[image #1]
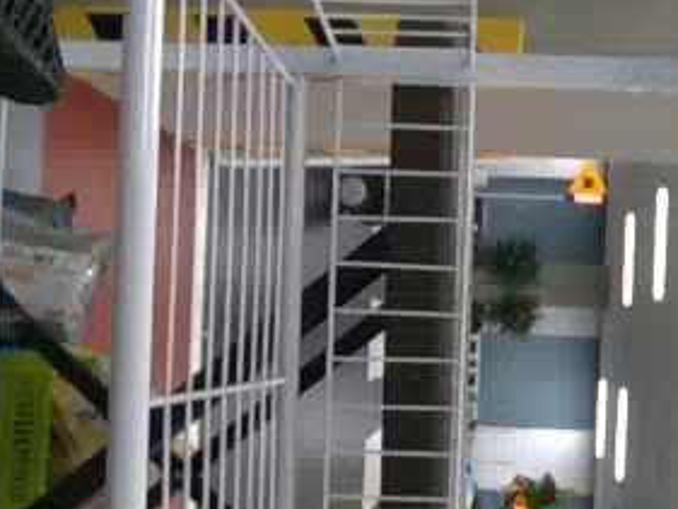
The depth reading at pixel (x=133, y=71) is 26.1 cm.
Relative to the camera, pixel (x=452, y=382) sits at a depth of 46.7 cm.
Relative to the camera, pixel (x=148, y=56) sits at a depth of 26.3 cm.
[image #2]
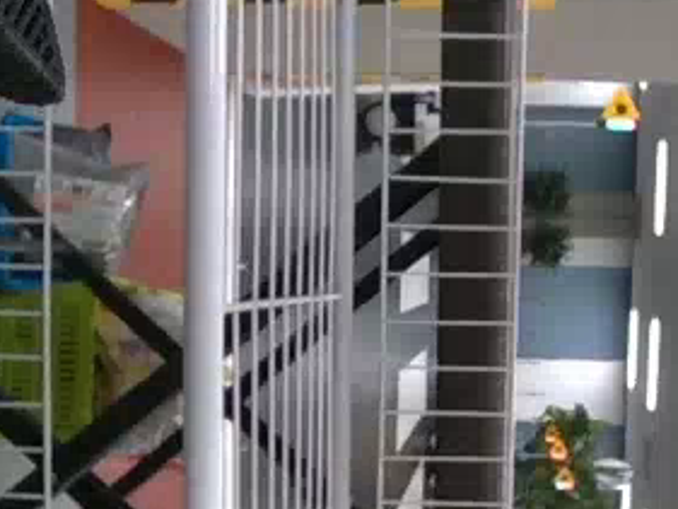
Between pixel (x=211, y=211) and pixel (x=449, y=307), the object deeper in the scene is pixel (x=449, y=307).
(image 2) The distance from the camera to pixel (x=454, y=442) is 47.4 cm.
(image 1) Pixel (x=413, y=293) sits 47.9 cm from the camera.
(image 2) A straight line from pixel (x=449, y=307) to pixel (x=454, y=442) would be 6.9 cm long.
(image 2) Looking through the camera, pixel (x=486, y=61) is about 47.8 cm away.
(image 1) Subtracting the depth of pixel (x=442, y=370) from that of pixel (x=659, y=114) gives 129.1 cm.
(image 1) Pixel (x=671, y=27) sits 151.9 cm from the camera.
